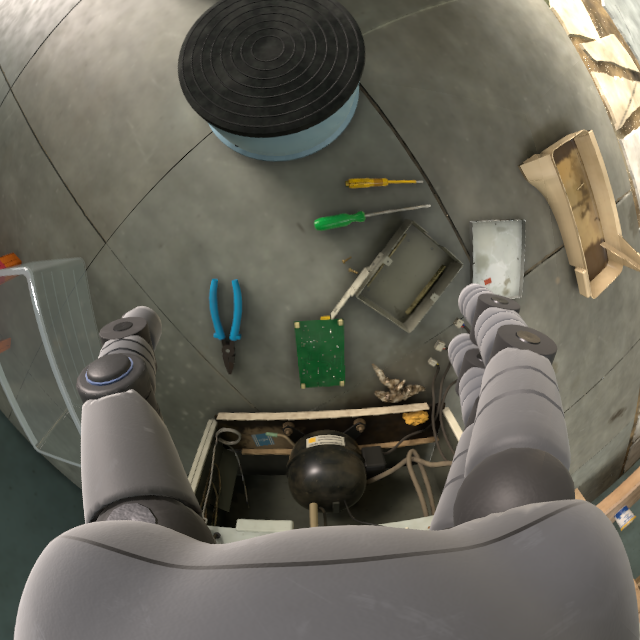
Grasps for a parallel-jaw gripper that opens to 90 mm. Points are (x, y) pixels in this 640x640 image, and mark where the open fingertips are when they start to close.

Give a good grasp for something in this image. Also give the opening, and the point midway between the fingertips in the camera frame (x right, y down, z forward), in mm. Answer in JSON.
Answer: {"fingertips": [[385, 172], [385, 193]], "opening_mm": 38, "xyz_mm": [114, -239, 484]}

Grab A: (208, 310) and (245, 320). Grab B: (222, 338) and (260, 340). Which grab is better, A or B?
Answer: A

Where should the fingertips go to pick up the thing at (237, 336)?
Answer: [[209, 326], [246, 330]]

